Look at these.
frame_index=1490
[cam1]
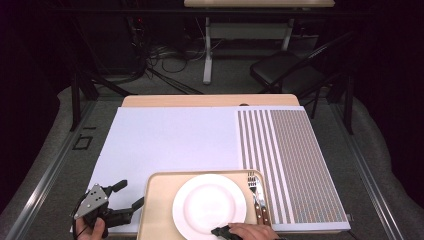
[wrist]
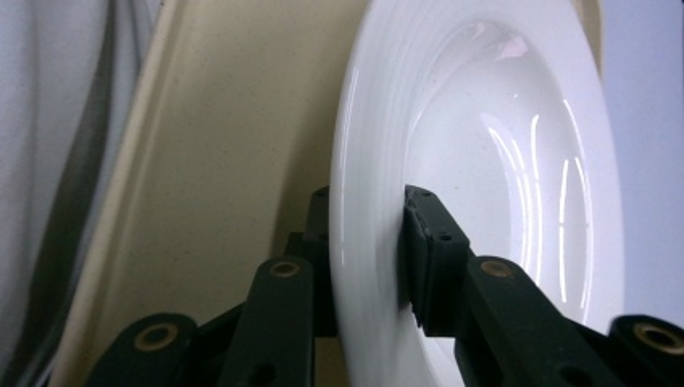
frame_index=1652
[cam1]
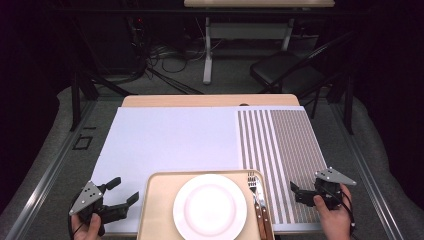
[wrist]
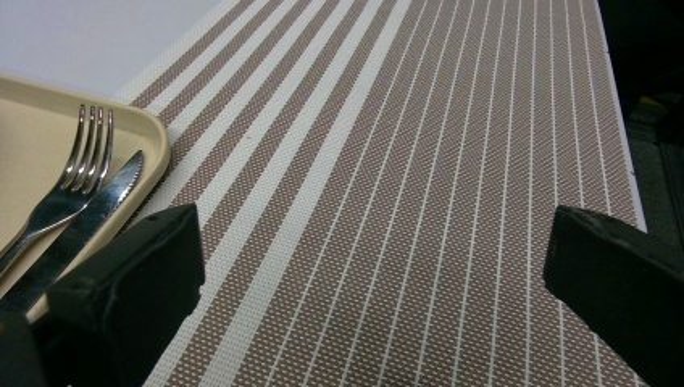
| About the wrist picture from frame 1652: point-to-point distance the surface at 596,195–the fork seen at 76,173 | 264 millimetres |
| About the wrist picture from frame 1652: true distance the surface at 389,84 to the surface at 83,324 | 211 millimetres |
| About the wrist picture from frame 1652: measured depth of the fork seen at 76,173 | 172 millimetres |
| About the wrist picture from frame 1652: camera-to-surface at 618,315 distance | 70 millimetres |
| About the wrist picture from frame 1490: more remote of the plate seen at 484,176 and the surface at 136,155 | the plate seen at 484,176 |
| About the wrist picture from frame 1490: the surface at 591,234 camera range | 175 millimetres |
